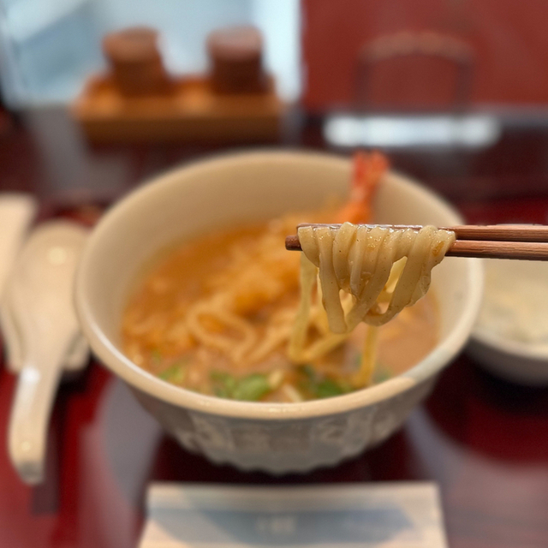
Operator: By what amount is the wooden tray seen at (177, 113) deeper than the surface at (244, 243)?
[A] 4.7 inches [B] 8.8 inches
Robot: A
Operator: The white plastic spoon seen at (41, 336) vs the noodle held by chopsticks seen at (363, 276): is the first one nearer the camera?
[A] Yes [B] No
Robot: B
Operator: camera to the surface at (30, 188) distance pls
[A] 32.9 inches [B] 22.0 inches
Robot: B
Operator: The wooden tray seen at (177, 113) and the noodle held by chopsticks seen at (363, 276): distance?
[A] 6.0 inches [B] 12.2 inches [C] 1.4 inches [D] 2.9 inches
Robot: B
Operator: From this vantage point, how far off is the surface at (306, 198)?
[A] 4.2 inches [B] 8.8 inches [C] 18.5 inches
Robot: C
Operator: does the surface at (200, 208) exceed 40 inches in distance from the camera
[A] Yes [B] No
Robot: B
